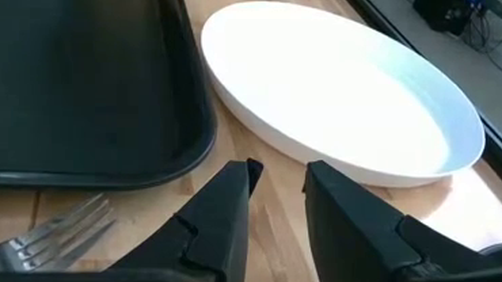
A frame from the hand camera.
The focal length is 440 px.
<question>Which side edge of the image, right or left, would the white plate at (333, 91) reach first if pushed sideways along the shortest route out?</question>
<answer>Right.</answer>
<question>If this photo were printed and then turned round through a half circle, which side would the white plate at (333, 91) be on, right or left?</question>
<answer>Left.</answer>
